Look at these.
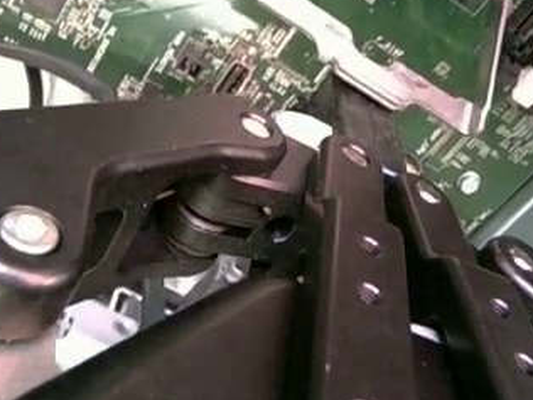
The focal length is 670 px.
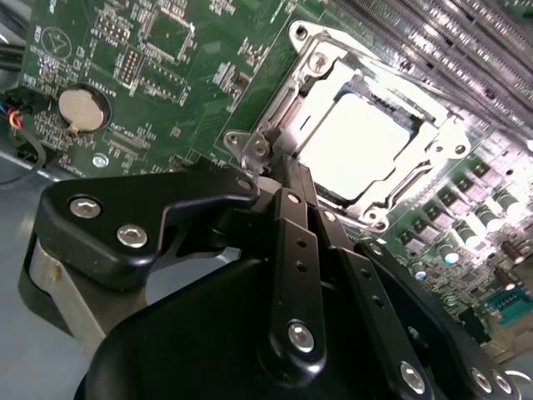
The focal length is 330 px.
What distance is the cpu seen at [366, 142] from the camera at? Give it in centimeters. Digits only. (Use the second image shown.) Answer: 14.9
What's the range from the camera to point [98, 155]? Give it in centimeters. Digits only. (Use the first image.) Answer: 8.8
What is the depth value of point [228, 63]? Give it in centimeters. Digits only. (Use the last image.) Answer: 14.1
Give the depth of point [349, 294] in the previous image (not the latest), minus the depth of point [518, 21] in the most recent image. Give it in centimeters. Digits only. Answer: -4.5
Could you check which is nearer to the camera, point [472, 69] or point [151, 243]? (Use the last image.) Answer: point [151, 243]
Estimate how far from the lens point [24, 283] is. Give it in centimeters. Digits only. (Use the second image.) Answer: 7.9
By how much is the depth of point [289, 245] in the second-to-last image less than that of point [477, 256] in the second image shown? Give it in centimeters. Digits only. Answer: 8.0
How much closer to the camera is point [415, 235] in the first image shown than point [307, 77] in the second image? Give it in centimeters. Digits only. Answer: 2.6
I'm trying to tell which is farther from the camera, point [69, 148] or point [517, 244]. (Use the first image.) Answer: point [517, 244]
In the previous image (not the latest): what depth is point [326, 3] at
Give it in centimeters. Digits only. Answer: 19.4
